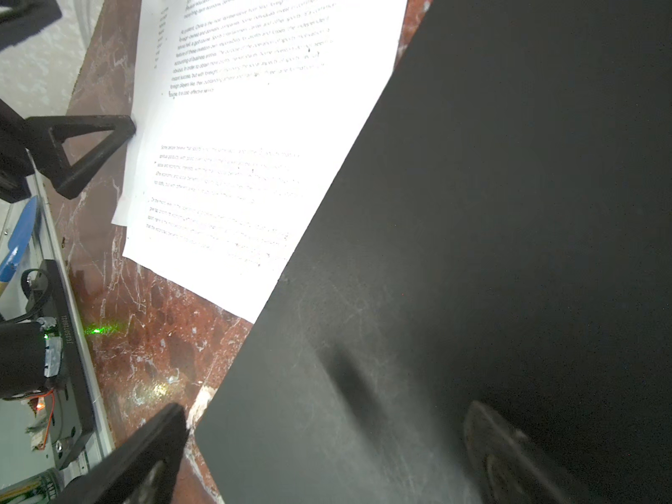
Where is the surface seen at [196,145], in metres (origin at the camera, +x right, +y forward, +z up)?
(-0.096, 0.191, 0.069)

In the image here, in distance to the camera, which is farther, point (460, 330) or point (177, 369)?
point (177, 369)

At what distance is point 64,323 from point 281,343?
27.7 cm

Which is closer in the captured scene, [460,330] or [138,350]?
[460,330]

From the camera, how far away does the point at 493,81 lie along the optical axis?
10.3 cm

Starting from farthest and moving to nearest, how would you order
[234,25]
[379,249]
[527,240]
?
[234,25]
[379,249]
[527,240]

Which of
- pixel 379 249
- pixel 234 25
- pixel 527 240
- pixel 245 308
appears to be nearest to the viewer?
pixel 527 240

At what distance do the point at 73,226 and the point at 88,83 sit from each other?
0.493ft

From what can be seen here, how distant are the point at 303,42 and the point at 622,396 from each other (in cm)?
18.3

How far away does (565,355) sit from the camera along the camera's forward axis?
8.8cm

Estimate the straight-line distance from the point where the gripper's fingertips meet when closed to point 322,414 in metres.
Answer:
0.037

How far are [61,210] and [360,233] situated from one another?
0.388 metres

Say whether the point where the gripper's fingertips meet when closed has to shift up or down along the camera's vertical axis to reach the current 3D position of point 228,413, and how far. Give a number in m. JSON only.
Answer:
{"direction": "down", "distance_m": 0.034}

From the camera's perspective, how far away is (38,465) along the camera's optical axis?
0.906 feet

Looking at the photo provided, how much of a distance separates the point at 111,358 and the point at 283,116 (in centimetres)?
23.7

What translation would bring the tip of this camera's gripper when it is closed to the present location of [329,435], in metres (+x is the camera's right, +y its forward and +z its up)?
(0.003, 0.030, -0.024)

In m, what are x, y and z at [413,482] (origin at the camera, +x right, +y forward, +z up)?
(0.028, 0.106, -0.080)

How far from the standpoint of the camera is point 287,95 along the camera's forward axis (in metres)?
0.152

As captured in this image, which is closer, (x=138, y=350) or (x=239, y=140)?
(x=239, y=140)

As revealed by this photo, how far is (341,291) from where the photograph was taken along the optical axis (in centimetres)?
12.7

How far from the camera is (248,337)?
0.153 meters

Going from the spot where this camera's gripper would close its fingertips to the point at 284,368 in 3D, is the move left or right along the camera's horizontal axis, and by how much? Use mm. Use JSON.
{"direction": "left", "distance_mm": 20}

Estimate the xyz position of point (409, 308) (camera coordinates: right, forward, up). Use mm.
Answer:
(28, 111, -21)

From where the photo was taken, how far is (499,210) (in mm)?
99

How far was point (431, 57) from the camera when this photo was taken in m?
0.114

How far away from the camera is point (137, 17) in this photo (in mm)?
254

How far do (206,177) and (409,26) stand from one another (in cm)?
13.8
